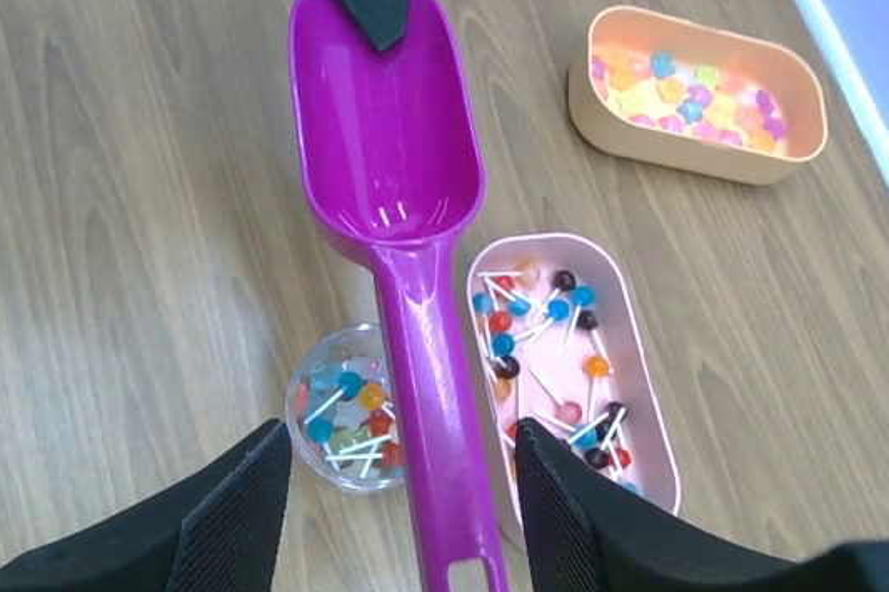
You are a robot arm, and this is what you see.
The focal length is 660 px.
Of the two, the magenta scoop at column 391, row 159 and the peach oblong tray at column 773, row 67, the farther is the peach oblong tray.
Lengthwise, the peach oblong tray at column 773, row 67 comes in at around 19.8 cm.
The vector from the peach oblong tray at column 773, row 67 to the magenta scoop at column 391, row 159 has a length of 41.3 cm.
